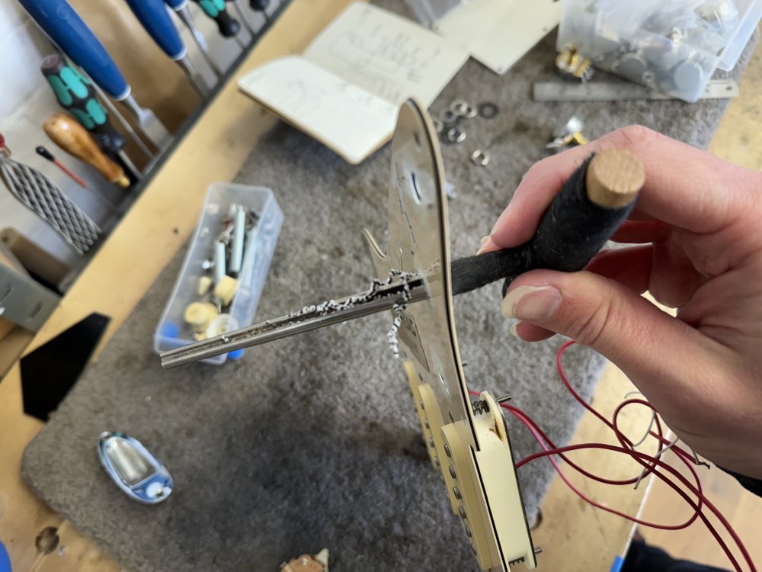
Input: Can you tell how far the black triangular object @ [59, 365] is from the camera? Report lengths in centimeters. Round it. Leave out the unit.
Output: 55
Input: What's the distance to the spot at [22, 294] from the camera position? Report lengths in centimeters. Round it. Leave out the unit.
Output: 53
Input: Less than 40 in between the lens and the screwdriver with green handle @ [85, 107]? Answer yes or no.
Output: yes
